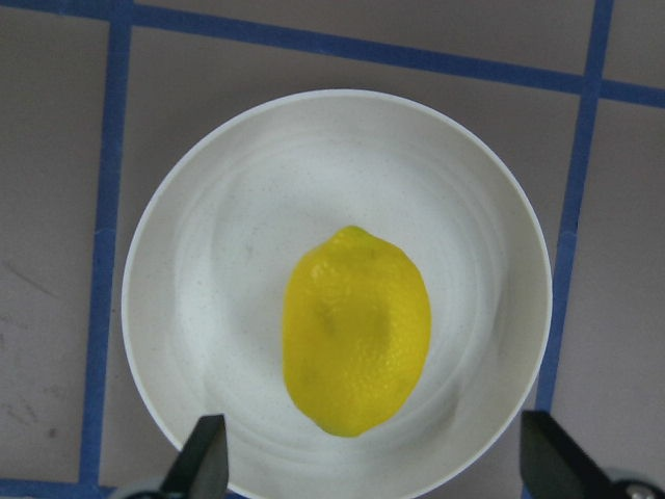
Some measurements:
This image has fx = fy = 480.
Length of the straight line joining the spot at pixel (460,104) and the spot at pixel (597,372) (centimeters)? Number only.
16.6
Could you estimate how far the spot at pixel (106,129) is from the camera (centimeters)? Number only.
22.7
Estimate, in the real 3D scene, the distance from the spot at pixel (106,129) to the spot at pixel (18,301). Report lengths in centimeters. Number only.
9.4
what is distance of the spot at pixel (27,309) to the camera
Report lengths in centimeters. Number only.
23.3
